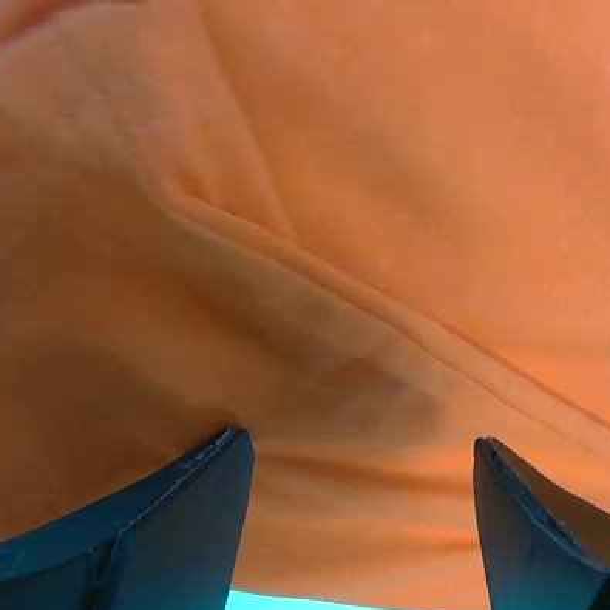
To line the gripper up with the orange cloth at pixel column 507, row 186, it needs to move 3.6 centimeters to the right.
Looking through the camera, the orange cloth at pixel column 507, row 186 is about 15.1 centimeters away.
